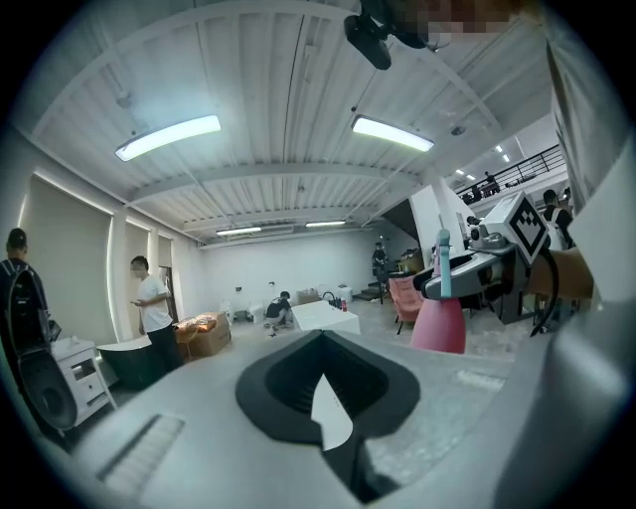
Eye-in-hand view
When you look at this picture and think about how far things are from the camera, which would you say is nearer, the spot at (295, 237) or the spot at (363, 181)? Return JSON.
=> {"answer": "spot at (363, 181)"}
Depth estimate for the spot at (411, 296), please. I need it in feet. Return JSON.
=> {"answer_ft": 7.9}
Depth of the spot at (225, 196) from the viewer? I need it in feet. Return JSON.
=> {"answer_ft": 8.2}
